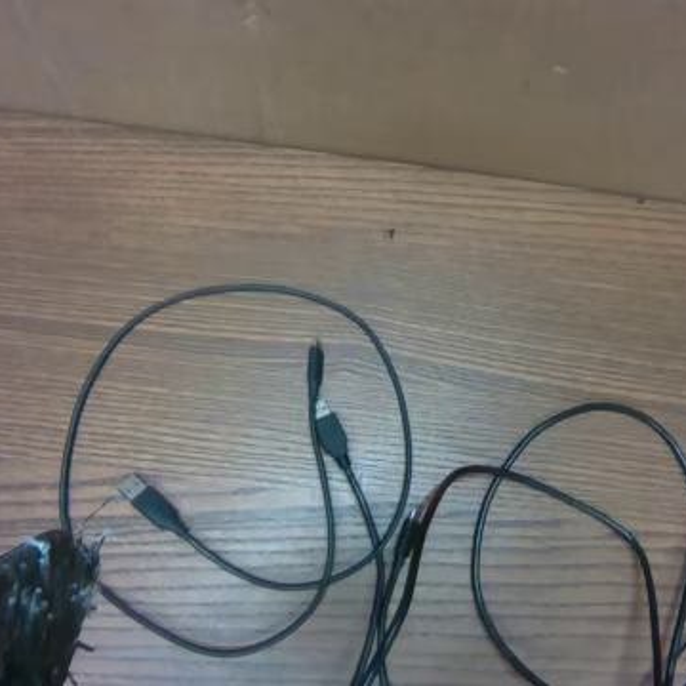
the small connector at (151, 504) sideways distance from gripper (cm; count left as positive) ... 16
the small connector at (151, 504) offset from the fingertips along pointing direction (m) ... 0.23
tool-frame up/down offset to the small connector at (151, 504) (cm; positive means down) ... 18
